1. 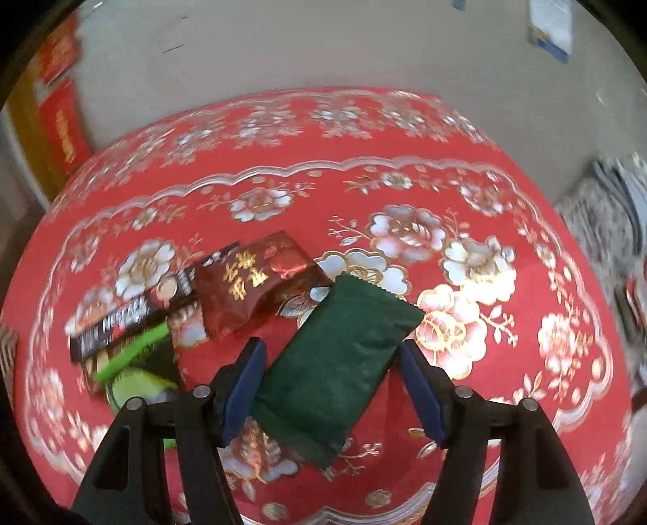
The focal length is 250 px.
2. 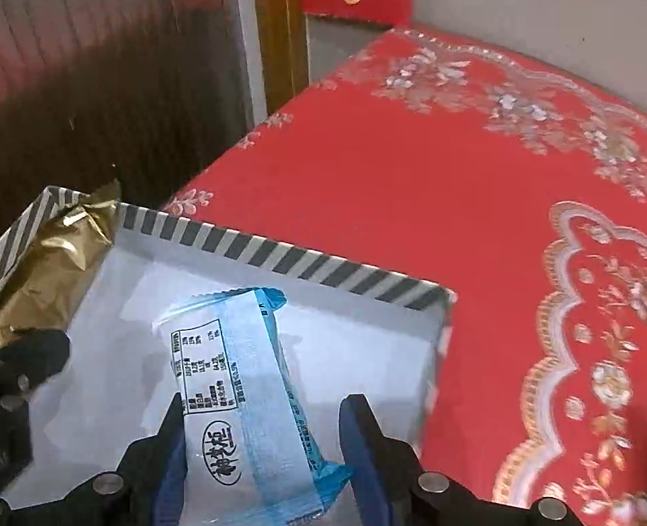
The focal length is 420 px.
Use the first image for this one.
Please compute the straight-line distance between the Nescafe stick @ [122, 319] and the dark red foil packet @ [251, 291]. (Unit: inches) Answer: about 3.6 inches
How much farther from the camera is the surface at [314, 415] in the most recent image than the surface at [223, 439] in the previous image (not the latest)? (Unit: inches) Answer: 3.9 inches
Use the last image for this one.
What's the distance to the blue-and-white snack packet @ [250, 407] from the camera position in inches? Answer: about 3.9 inches
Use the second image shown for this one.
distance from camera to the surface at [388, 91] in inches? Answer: about 13.7 inches
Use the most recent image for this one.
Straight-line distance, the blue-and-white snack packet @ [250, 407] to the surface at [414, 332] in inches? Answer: about 3.8 inches
